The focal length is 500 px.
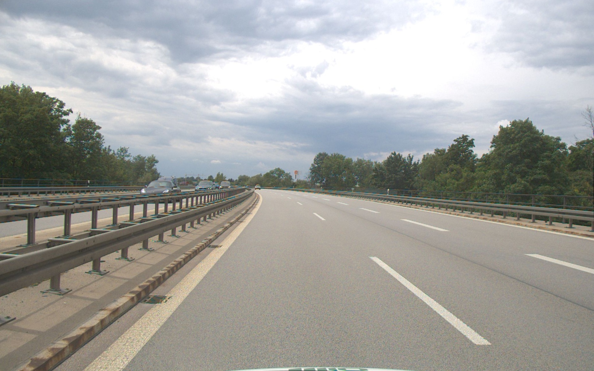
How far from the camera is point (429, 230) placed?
17.0 meters

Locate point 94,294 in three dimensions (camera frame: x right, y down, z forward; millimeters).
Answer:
(-2512, 1289, 6047)

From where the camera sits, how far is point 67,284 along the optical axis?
6255 millimetres

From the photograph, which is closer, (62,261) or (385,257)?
(62,261)

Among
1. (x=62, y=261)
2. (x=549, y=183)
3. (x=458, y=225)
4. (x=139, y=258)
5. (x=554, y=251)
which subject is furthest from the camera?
(x=549, y=183)

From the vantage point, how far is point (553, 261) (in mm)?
9888

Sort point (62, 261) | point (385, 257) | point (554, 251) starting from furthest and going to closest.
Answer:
point (554, 251), point (385, 257), point (62, 261)

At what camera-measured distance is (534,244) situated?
1287 centimetres

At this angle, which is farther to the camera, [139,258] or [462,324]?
[139,258]

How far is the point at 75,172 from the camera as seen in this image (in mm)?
68185

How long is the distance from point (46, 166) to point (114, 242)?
2338 inches

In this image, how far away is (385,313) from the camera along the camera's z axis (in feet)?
19.1

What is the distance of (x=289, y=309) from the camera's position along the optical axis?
5.97 meters

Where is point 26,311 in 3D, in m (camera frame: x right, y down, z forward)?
(-2.80, 1.25, 5.08)

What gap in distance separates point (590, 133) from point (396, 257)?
4531 centimetres

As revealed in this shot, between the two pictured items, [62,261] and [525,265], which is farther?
[525,265]

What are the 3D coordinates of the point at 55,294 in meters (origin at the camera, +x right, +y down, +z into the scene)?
(-2.86, 1.23, 5.80)

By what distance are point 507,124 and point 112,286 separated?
53.2 metres

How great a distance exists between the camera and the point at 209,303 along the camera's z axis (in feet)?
20.6

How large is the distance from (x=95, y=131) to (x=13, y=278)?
73.0m

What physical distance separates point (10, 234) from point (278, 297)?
6270 millimetres

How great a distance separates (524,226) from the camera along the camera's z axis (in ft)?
59.7

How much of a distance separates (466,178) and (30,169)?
51551mm
